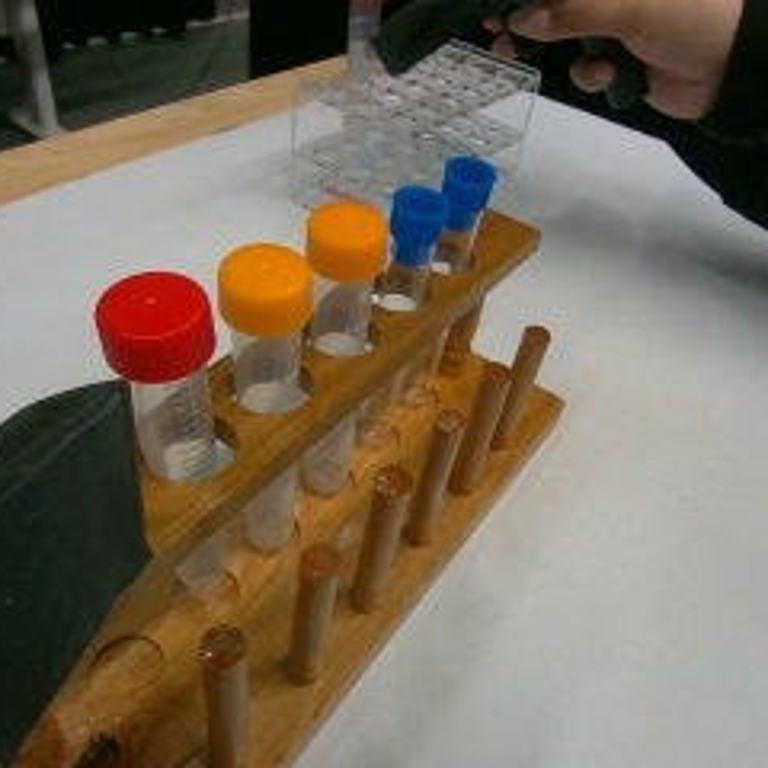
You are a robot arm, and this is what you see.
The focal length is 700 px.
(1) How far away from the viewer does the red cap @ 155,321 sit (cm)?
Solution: I'd say 12.4 cm.
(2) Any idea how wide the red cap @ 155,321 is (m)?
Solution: Just about 0.020 m.
